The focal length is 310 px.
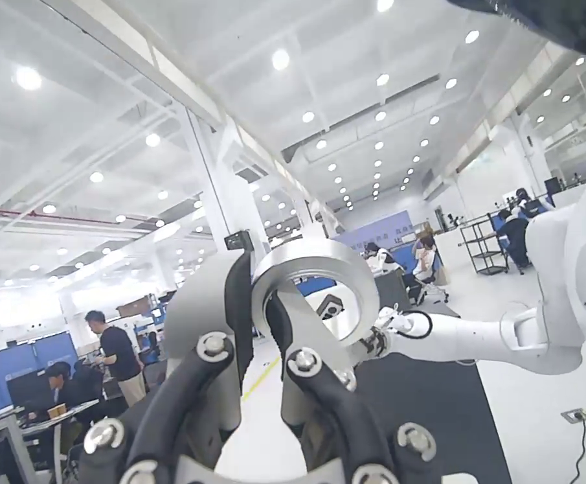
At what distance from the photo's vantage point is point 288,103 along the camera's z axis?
5857 mm

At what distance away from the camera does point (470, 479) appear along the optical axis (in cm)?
64.4

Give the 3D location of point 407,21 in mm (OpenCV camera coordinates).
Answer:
(1701, -3288, 5061)

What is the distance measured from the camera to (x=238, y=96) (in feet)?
17.004

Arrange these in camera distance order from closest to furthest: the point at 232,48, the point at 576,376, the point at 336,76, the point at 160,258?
the point at 576,376, the point at 232,48, the point at 336,76, the point at 160,258

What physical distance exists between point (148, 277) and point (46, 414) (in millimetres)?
5196

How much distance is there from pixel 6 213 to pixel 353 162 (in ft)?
24.607

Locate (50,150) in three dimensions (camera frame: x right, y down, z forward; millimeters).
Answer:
(-3579, -1384, 4318)

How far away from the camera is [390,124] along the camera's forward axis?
25.937 feet

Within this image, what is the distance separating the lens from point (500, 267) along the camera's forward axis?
6.021 meters

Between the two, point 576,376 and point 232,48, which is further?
point 232,48

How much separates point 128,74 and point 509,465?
499.3 centimetres

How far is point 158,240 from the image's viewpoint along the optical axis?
730.4 cm

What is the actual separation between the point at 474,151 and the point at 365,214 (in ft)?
9.314

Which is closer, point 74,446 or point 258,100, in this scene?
point 74,446

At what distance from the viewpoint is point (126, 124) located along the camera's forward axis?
4638 millimetres

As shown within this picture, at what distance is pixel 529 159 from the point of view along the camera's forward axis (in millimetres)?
7338

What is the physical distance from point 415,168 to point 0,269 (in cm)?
997.1

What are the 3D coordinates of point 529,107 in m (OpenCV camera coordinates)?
(5.345, -3.031, 7.626)

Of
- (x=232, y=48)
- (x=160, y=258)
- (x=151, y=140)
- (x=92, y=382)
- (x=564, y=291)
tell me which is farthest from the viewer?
(x=160, y=258)

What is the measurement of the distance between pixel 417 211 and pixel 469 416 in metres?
7.431

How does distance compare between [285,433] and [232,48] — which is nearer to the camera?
[285,433]

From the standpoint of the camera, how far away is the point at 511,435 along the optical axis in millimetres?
1727
